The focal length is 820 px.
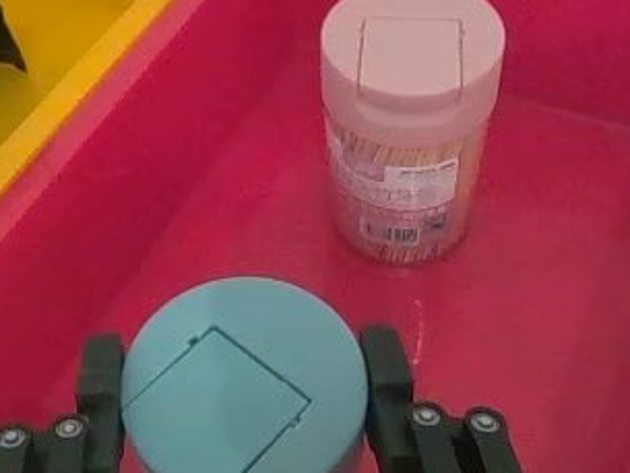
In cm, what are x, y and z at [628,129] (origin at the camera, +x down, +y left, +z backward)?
(-3.9, -11.1, -30.2)

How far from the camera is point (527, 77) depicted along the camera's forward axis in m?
0.304

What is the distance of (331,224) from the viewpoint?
0.934 feet

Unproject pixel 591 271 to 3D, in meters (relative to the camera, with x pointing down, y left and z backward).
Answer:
(0.011, -0.087, -0.271)

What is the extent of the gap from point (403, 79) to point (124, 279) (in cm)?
11.6

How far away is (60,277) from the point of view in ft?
0.760

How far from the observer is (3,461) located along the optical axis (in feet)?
0.438

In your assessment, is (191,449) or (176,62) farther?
(176,62)

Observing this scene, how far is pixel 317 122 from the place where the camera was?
311 millimetres

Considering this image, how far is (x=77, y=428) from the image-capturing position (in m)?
0.141

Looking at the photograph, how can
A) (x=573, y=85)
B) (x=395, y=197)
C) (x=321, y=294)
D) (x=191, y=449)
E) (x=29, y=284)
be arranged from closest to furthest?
1. (x=191, y=449)
2. (x=29, y=284)
3. (x=395, y=197)
4. (x=321, y=294)
5. (x=573, y=85)

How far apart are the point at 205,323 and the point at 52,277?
8.5 cm

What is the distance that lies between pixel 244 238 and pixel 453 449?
14.9 cm

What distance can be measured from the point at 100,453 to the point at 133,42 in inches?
5.75

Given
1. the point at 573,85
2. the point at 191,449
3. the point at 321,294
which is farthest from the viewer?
the point at 573,85

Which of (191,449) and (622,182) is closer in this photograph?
(191,449)

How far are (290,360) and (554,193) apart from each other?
160mm

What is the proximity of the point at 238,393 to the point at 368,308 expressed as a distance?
0.114m

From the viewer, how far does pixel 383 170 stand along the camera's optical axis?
0.234 m

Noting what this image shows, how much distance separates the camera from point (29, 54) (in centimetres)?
34.2

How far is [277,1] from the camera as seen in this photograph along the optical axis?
1.005ft

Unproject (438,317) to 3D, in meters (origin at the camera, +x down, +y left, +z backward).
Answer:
(0.025, -0.038, -0.263)

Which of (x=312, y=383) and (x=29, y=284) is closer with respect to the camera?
(x=312, y=383)
